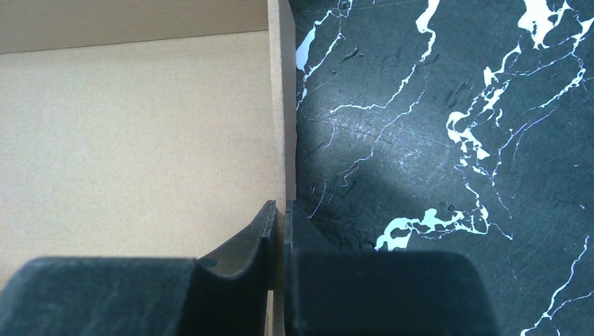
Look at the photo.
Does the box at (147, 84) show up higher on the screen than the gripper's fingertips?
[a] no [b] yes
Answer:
b
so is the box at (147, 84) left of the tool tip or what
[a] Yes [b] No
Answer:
a
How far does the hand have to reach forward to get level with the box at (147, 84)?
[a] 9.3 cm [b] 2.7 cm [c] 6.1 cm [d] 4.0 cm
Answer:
a
